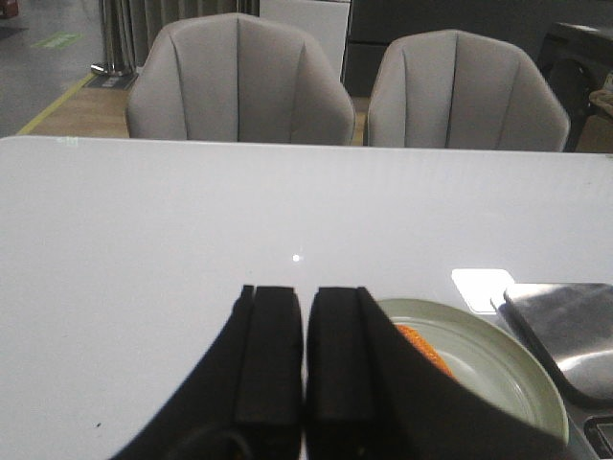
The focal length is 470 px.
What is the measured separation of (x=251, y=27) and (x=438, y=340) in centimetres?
87.0

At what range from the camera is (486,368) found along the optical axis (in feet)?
1.378

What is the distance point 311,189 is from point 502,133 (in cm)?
67.3

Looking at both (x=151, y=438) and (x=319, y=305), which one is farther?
(x=319, y=305)

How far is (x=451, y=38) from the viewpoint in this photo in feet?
3.842

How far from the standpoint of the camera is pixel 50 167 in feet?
2.347

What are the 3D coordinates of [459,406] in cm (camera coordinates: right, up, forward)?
(2.3, -3.0, 7.1)

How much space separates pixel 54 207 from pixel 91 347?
27.4cm

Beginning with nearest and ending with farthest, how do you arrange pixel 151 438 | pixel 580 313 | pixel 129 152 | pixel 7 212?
pixel 151 438 → pixel 580 313 → pixel 7 212 → pixel 129 152

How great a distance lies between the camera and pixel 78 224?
59.0cm

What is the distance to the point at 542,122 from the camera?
3.633 feet

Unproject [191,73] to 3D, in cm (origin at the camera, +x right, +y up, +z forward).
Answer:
(-25.6, 29.8, 103.8)

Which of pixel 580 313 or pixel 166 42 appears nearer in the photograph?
pixel 580 313

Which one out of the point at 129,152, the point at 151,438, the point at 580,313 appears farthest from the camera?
the point at 129,152

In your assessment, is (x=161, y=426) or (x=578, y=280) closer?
(x=161, y=426)

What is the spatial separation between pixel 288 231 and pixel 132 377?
0.894ft

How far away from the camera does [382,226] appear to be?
2.102 ft

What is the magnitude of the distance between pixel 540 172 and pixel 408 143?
0.384 meters

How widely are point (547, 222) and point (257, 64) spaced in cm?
70.5

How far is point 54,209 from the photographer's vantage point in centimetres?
61.6

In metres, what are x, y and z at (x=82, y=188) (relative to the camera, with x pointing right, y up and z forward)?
(-0.317, 0.029, 0.669)

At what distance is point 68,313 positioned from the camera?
1.496 feet

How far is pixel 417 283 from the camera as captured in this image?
0.535 meters
